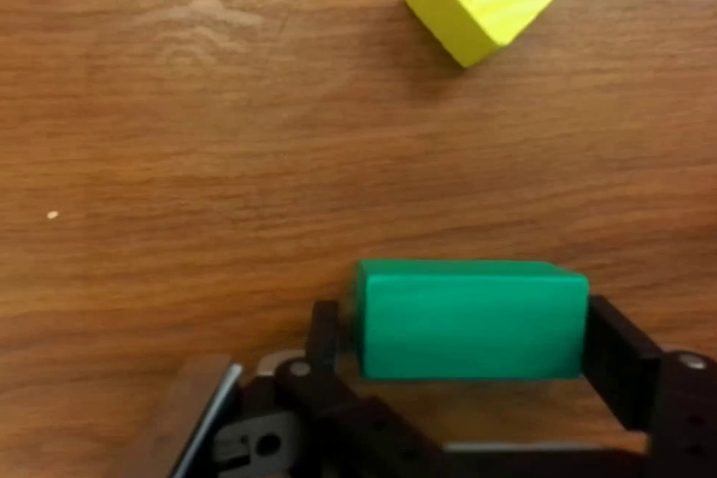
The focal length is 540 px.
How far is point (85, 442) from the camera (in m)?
0.169
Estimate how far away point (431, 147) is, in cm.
16.2
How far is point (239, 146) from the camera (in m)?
0.157
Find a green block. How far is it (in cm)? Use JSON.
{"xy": [474, 325], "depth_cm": 14.0}
